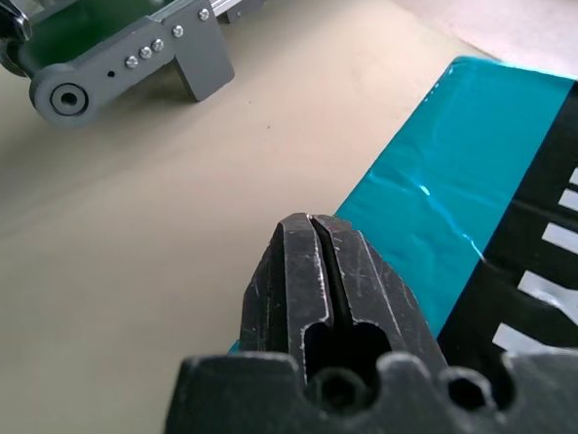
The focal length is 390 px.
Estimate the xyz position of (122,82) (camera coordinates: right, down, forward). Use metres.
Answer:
(-0.108, -0.088, 0.247)

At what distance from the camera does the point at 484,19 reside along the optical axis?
0.997ft

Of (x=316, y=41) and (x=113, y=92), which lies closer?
(x=113, y=92)

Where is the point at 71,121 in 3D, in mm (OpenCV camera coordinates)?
(-138, -61, 241)

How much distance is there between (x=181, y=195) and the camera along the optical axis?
254mm

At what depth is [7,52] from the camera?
0.27m

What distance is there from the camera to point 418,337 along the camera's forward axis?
0.06 meters

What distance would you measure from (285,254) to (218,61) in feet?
0.85

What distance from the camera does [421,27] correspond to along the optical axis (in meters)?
0.31

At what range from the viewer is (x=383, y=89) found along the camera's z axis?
0.28 meters

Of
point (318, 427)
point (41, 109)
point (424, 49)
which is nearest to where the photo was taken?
point (318, 427)

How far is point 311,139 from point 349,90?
0.06 m

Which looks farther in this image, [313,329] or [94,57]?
[94,57]

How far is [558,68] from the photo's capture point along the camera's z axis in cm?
25.1

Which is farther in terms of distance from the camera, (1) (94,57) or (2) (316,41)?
(2) (316,41)

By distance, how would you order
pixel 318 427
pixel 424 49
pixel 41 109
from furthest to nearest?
pixel 424 49, pixel 41 109, pixel 318 427

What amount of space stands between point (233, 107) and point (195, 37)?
0.06 m

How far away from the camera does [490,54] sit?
0.911 feet

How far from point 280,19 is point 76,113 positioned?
20.3 cm

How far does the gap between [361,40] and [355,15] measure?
0.04m

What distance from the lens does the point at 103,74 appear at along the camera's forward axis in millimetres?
237

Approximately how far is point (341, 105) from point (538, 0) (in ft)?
0.62

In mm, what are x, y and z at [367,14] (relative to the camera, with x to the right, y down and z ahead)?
(70, -179, 336)
